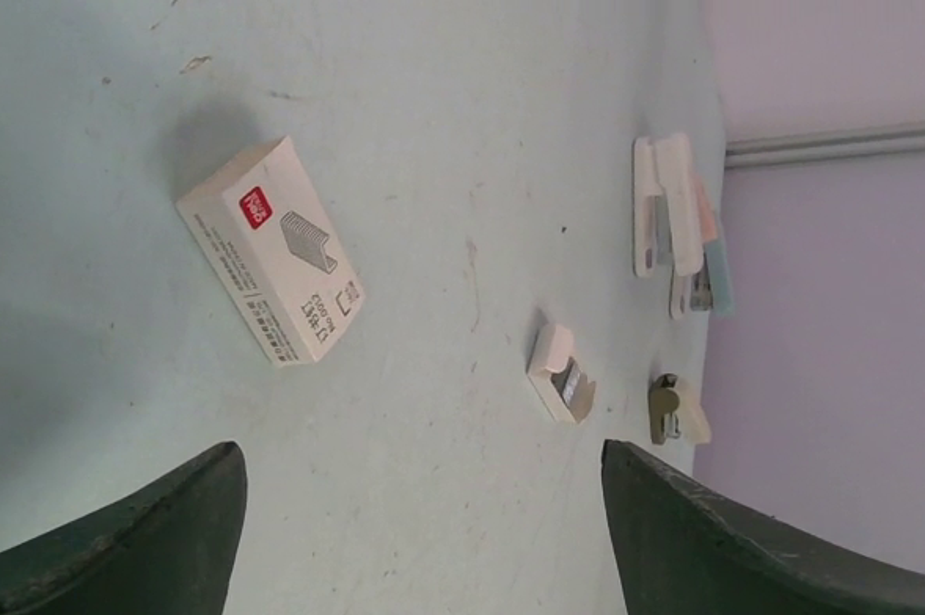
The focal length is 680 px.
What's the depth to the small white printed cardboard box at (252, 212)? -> 7 in, roughly.
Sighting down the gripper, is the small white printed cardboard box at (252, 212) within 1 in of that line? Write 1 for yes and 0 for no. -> 0
